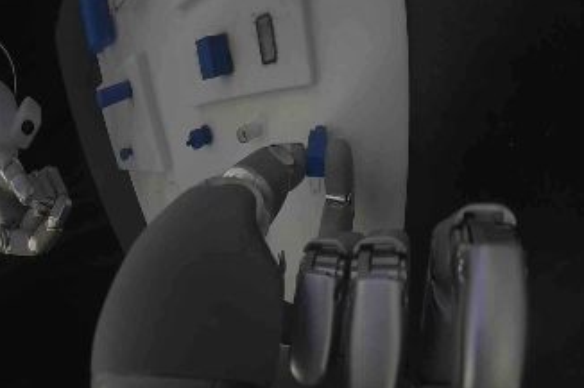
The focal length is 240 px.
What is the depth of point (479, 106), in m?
0.090
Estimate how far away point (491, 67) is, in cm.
8.0
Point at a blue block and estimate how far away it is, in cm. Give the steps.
Location: (215, 59)
Edge pixels: (210, 36), (217, 76)
Apparent size = sqrt((217 - 210)^2 + (76 - 36)^2) = 41 px
True size ≈ 2.1 cm
Depth = focal length * true size / apparent size = 240 * 2.1 / 41 = 12.3 cm
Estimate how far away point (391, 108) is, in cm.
11.3
